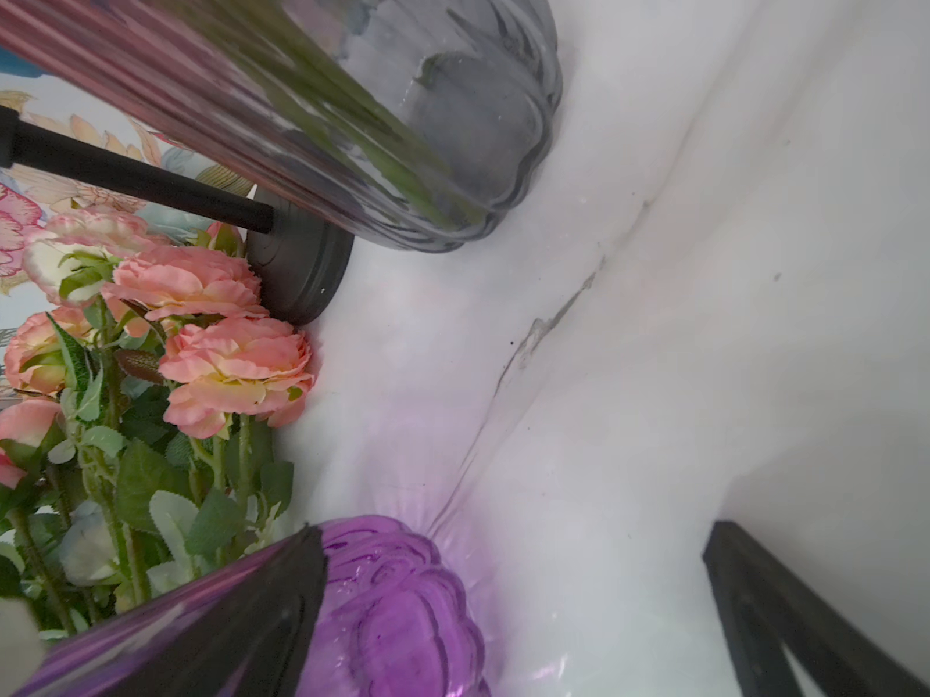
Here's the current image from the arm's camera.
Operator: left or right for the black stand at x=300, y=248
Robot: Left.
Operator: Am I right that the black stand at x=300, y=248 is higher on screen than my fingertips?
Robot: Yes.
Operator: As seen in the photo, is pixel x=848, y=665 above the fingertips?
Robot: No.
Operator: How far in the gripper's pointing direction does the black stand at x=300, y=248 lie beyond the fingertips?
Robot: Approx. 14.6 cm.
